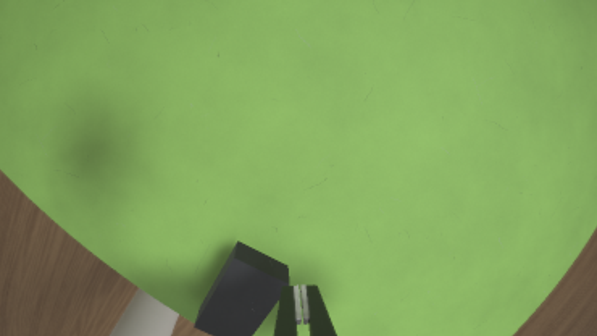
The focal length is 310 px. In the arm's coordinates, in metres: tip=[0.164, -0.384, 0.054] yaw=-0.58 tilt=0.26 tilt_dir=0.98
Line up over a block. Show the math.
Block: at (242, 294)
Going straight down, the gripper lands at: (293, 246)
Offset right in the image ≈ -0.029 m
Offset up in the image ≈ -0.019 m
Image right, in the arm's axes = (cos(yaw), sin(yaw)) = (cos(-0.58), sin(-0.58)) = (0.836, -0.548)
Image up, in the arm's axes = (-sin(yaw), cos(yaw)) = (0.548, 0.836)
Move = offset right * image right + offset up * image up = -0.029 * (0.836, -0.548) + (-0.019) * (0.548, 0.836) = (-0.035, 0.000) m
Goal = tip + move = (0.164, -0.384) + (-0.035, 0.000) = (0.129, -0.384) m
Length of the move = sqrt((-0.035)^2 + 0.000^2) = 0.035 m
Lined up to begin with (within 0.02 m)? 0.035 >= 0.02, so no
